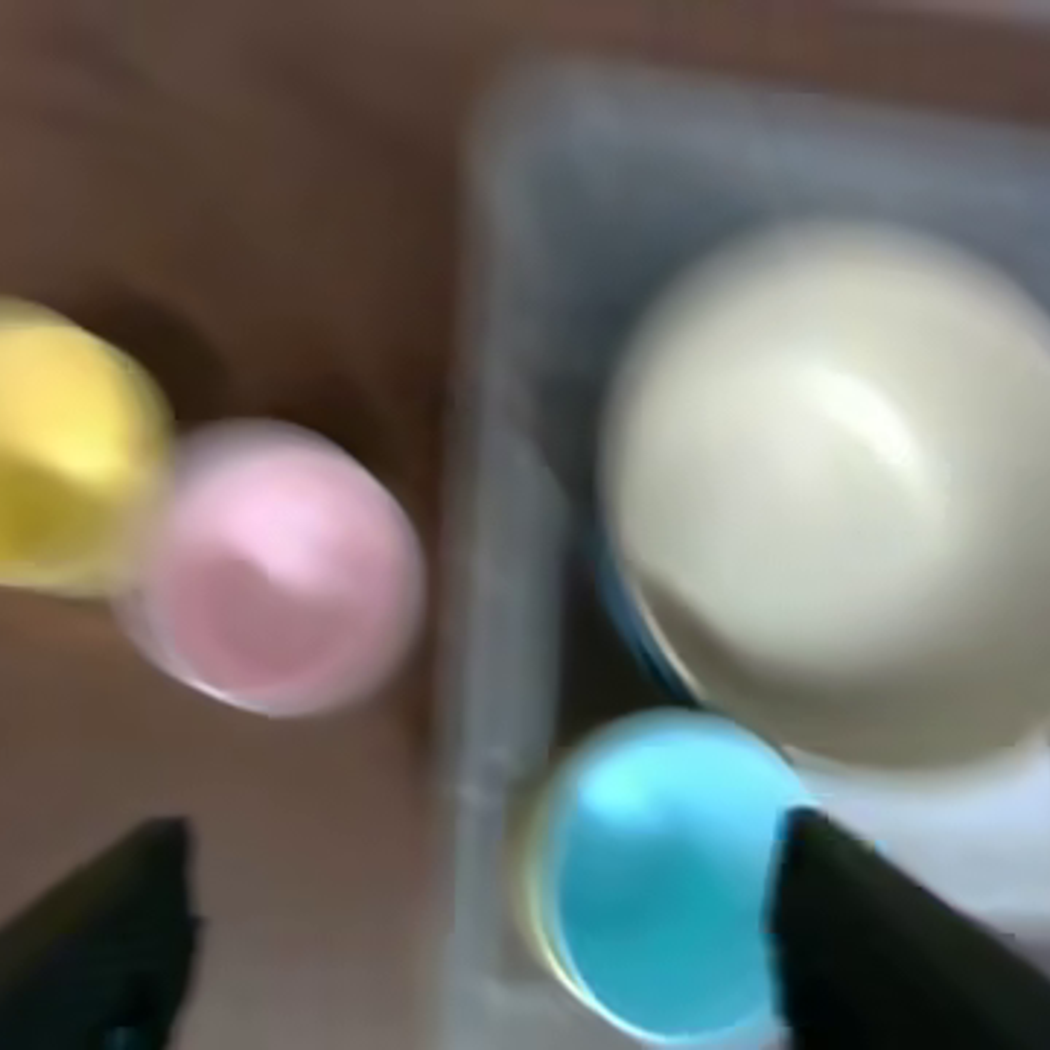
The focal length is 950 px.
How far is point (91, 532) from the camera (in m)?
0.264
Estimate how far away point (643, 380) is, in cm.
27.2
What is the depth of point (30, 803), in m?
0.317
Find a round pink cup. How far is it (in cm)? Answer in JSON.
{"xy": [284, 570], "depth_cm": 30.7}
